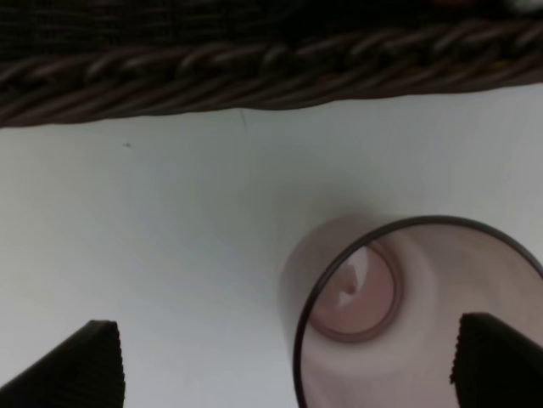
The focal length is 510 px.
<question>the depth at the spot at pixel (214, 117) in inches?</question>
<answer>8.4 inches</answer>
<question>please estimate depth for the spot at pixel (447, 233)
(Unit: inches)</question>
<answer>8.6 inches</answer>
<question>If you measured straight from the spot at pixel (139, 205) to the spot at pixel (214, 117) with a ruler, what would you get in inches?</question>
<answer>1.9 inches</answer>
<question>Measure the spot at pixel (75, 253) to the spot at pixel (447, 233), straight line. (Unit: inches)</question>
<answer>6.0 inches</answer>
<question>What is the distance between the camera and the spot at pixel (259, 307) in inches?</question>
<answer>8.4 inches</answer>
